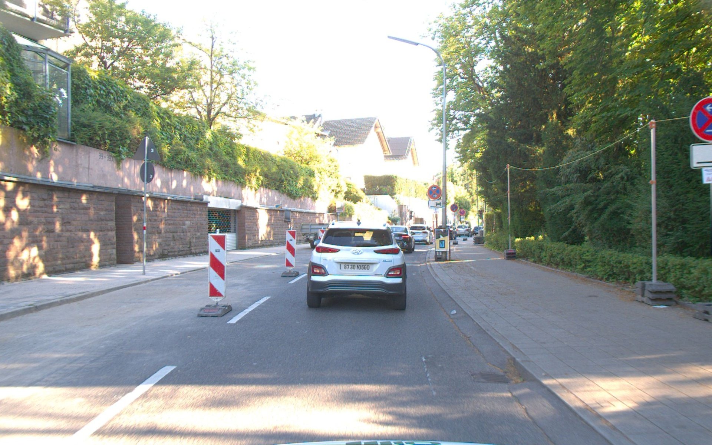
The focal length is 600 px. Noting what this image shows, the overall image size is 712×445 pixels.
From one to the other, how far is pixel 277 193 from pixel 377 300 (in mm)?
31393

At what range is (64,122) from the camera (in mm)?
17942

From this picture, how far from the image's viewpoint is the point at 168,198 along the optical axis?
24.2 meters

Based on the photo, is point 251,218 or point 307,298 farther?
point 251,218

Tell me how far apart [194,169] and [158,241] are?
6173mm

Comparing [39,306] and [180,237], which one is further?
[180,237]

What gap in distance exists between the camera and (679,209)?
12.7 metres

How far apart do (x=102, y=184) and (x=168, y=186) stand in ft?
17.4

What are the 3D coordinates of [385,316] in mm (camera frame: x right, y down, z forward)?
(400, 1605, 10285)

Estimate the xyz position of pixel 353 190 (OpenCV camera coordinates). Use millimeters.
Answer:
(-1053, -3402, 75917)

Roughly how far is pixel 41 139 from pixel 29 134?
551mm

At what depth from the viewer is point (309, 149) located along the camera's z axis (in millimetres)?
50908

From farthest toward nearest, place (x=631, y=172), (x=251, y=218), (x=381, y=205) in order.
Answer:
(x=381, y=205) → (x=251, y=218) → (x=631, y=172)

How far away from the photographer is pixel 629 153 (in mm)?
18340

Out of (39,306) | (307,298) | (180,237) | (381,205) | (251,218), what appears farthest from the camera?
(381,205)

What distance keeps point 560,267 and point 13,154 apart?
49.6 ft

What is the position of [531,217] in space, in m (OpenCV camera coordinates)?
(7.49, -0.07, 26.46)

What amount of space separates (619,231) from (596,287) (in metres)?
4.53

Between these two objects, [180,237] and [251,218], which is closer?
[180,237]

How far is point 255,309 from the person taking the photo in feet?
35.8

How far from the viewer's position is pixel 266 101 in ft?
111

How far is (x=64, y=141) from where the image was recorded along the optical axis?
1748 cm

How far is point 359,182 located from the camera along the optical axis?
79.7 meters
